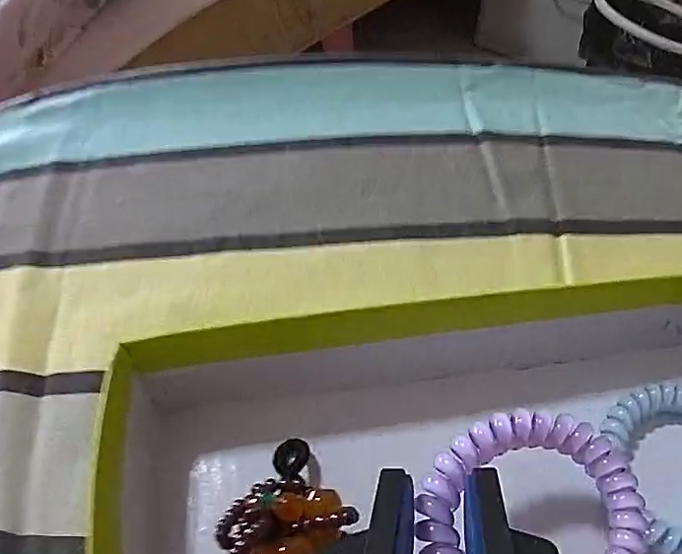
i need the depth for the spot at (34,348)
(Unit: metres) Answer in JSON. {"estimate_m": 0.179}
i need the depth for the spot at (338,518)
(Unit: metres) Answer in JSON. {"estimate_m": 0.123}
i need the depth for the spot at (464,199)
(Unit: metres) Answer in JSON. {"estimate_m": 0.218}
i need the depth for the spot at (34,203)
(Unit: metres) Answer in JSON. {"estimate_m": 0.223}
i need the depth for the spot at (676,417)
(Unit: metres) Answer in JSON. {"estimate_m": 0.154}
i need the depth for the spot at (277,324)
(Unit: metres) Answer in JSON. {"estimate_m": 0.147}
